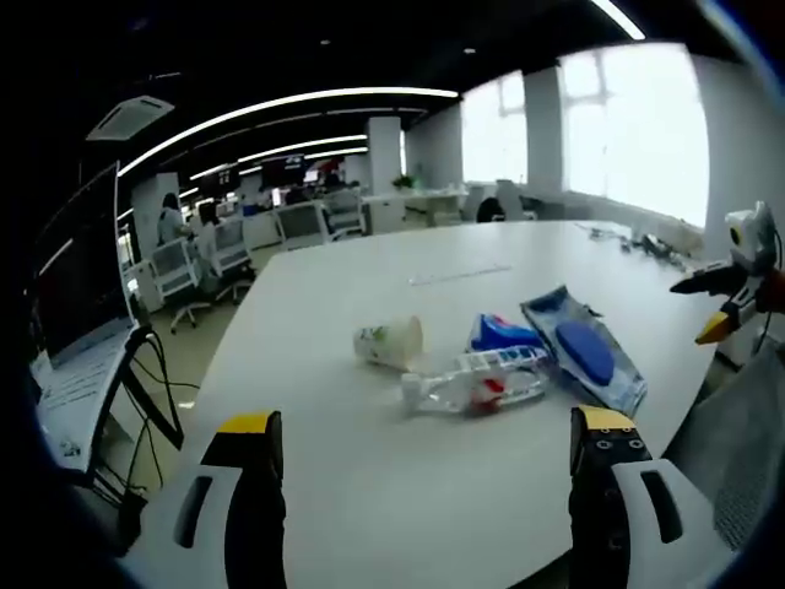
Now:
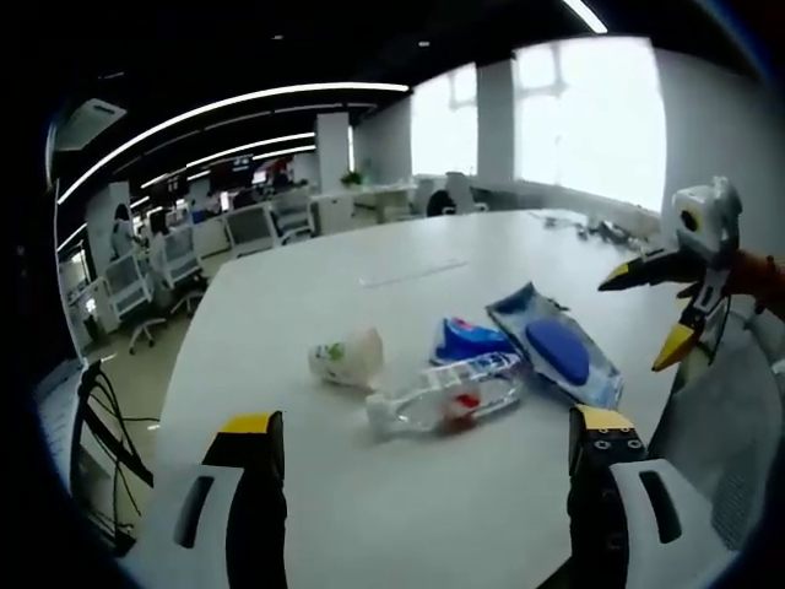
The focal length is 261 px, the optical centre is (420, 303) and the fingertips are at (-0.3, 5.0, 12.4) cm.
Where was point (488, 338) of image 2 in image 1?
[522, 335]
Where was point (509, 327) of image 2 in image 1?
[540, 324]
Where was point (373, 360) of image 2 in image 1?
[413, 346]
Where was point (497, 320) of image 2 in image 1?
[530, 318]
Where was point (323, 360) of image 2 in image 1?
[367, 341]
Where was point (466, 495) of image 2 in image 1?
[482, 472]
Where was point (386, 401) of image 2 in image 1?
[420, 379]
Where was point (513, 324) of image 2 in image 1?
[544, 322]
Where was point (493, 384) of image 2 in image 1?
[520, 376]
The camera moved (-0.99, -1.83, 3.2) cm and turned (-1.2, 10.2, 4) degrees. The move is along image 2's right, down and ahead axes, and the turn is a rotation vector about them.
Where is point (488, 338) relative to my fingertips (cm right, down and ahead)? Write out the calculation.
Match in image 1: (522, 335)
Lens distortion: too large to triangulate
Depth ≈ 36.2 cm
Right of the camera ≈ 9.8 cm
Down from the camera ≈ 5.0 cm
Offset = (right, down, depth) − fingertips = (9.8, 5.0, 36.2) − (-0.3, 5.0, 12.4) = (10.1, 0.0, 23.8) cm
Would closing now pinch that exact spot? no
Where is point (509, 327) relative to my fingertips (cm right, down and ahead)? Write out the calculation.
Match in image 1: (540, 324)
Lens distortion: too large to triangulate
Depth ≈ 31.9 cm
Right of the camera ≈ 11.5 cm
Down from the camera ≈ 3.1 cm
Offset = (right, down, depth) − fingertips = (11.5, 3.1, 31.9) − (-0.3, 5.0, 12.4) = (11.8, -1.9, 19.5) cm
Would closing now pinch that exact spot? no
